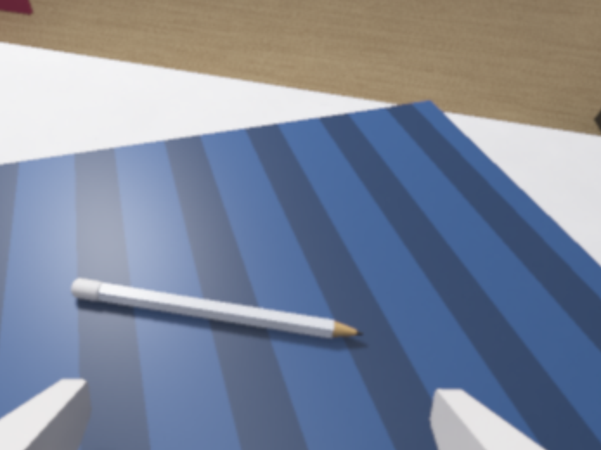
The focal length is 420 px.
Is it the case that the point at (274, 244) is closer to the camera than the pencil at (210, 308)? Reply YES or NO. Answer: NO.
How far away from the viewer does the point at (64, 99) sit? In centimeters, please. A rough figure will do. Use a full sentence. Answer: Looking through the camera, the point at (64, 99) is about 25 centimeters away.
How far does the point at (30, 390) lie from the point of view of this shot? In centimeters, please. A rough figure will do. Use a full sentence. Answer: From where the picture was taken, the point at (30, 390) is about 14 centimeters away.
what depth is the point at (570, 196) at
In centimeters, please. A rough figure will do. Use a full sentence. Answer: The camera is separated from the point at (570, 196) by 25 centimeters.
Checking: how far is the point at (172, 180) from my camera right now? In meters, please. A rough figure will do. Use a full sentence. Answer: In camera coordinates, the point at (172, 180) has a depth of 0.22 meters.
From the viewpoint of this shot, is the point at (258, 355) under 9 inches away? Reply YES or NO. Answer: YES.
